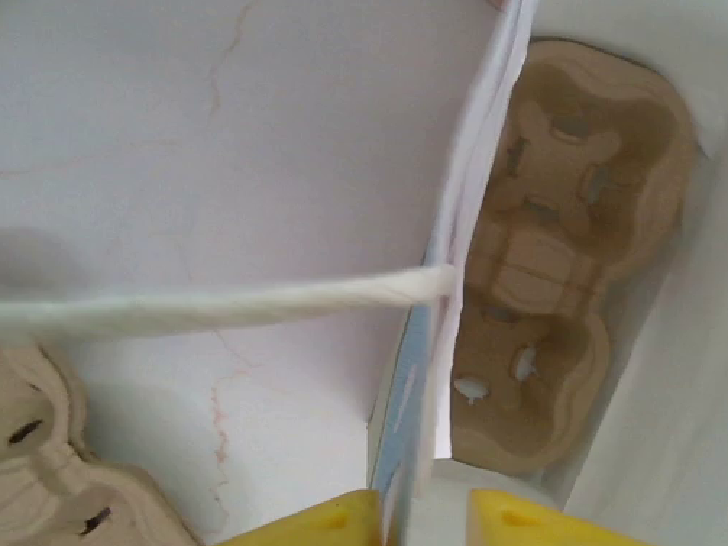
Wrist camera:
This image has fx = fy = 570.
In the left-right direction, the brown moulded-pulp cup carrier seen at x=560, y=248 is displaced from the claw by 69 mm right.
Projected onto the approach axis, the distance from the fingertips to the brown moulded-pulp cup carrier seen at x=560, y=248 comes to 197 mm.
